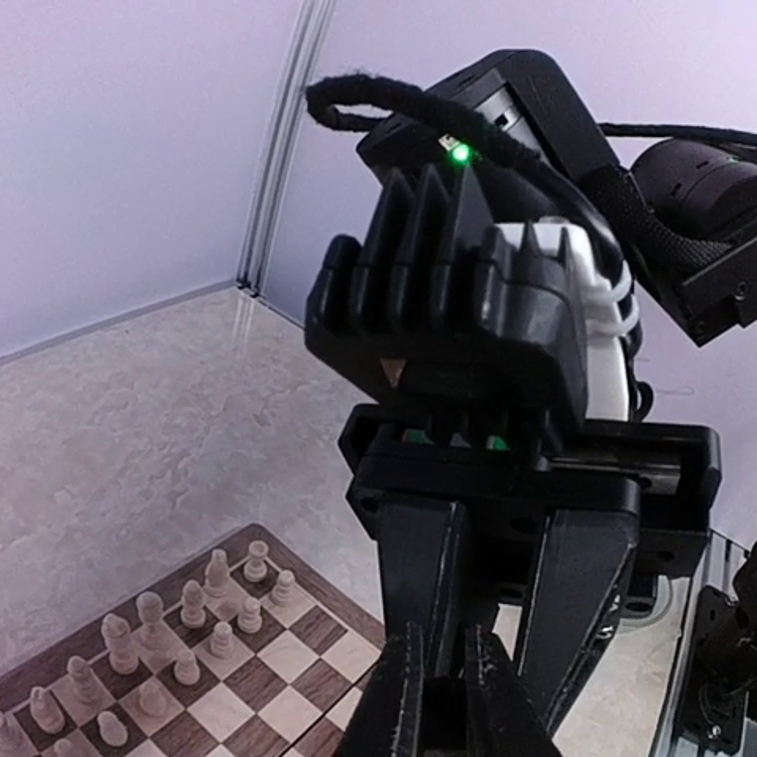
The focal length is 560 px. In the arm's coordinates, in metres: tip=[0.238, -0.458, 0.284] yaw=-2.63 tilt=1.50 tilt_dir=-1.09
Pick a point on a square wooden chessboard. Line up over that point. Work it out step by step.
Square wooden chessboard: pixel (284, 694)
Where the gripper would land: below the picture
Gap right in the picture ≈ -0.017 m
Gap up in the picture ≈ 0.106 m
Picture right, in the arm's axes = (cos(yaw), sin(yaw)) = (cos(-2.63), sin(-2.63)) = (-0.872, -0.490)
Picture up, in the arm's axes = (-sin(yaw), cos(yaw)) = (0.490, -0.872)
Move = gap right × picture right + gap up × picture up = -0.017 × (-0.872, -0.490) + 0.106 × (0.490, -0.872) = (0.067, -0.084) m
Goal = tip + move = (0.238, -0.458) + (0.067, -0.084) = (0.305, -0.542) m
Distance to move = √(0.067² + (-0.084)²) = 0.107 m
Lined up before moving (within 0.02 m)? 0.107 ≥ 0.02, so no
